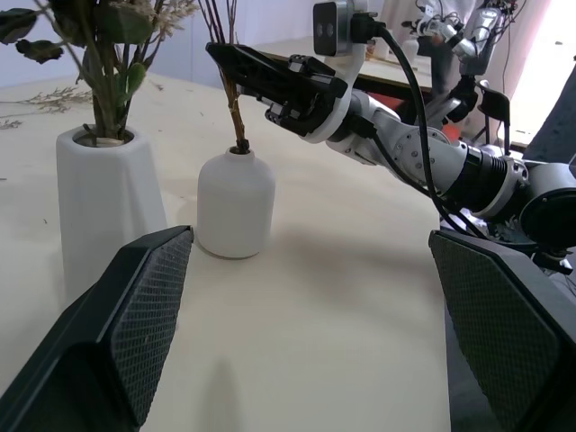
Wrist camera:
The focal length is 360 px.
Point (x=2, y=365) is how far from the camera? Measure in inches.
Answer: approximately 8.9 inches
I want to know how far point (x=380, y=148) is from the camera. Measure in inches.
Answer: approximately 13.0 inches
Estimate the camera's range to point (x=292, y=279). Measure in inches.
Answer: approximately 12.9 inches
